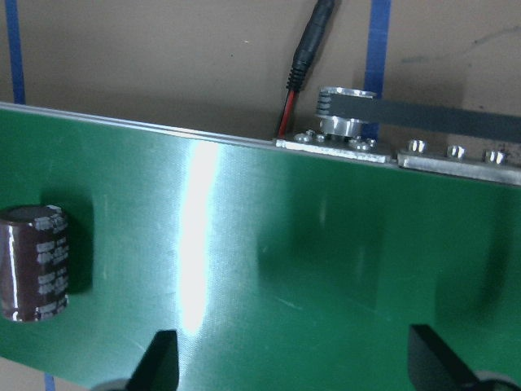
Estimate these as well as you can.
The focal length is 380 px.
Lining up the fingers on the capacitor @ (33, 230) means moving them 11.8 cm to the left and 4.2 cm up.
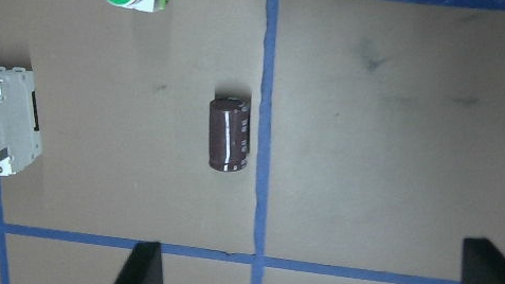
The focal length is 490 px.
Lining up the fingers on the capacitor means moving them 4.2 cm to the left and 0.7 cm up.
